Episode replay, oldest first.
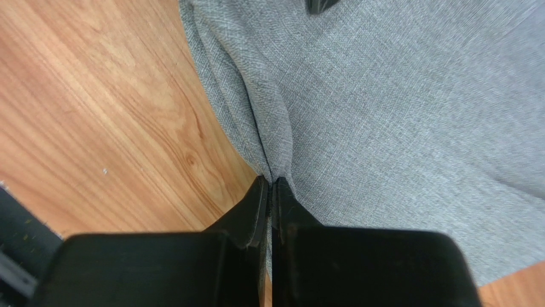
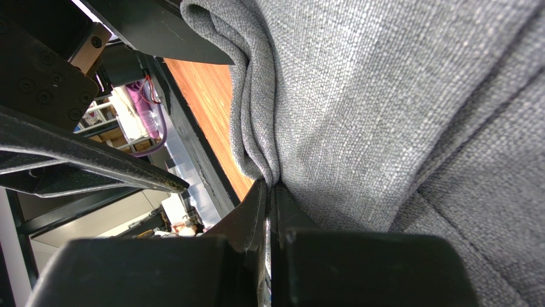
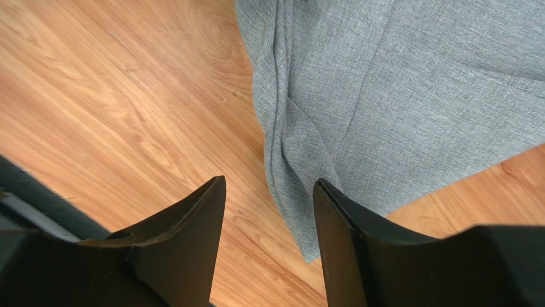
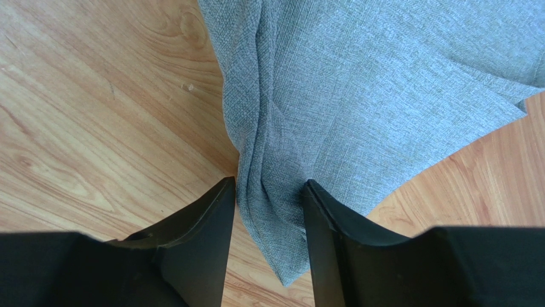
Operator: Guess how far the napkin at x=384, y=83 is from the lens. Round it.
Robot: 0.17 metres or so.
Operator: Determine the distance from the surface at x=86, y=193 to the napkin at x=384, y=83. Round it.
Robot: My estimate is 0.17 metres.
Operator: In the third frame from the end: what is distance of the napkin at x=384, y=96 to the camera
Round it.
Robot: The depth is 0.07 metres.
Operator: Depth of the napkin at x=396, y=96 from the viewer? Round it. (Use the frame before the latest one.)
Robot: Somewhere near 0.20 metres.
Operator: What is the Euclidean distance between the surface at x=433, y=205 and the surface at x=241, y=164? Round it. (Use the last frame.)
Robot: Roughly 0.21 metres.
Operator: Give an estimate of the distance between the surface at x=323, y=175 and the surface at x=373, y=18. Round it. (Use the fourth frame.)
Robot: About 0.09 metres apart.
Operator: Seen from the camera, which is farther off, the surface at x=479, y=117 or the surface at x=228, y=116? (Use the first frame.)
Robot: The surface at x=479, y=117 is further.
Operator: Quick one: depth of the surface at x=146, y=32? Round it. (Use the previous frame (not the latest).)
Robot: Close to 0.18 metres.
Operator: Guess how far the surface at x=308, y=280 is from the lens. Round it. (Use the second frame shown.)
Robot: That's 0.03 metres.
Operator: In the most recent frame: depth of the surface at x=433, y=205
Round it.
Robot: 0.25 metres or so.
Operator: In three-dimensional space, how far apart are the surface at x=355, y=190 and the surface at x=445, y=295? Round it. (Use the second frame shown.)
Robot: Straight line: 0.06 metres.
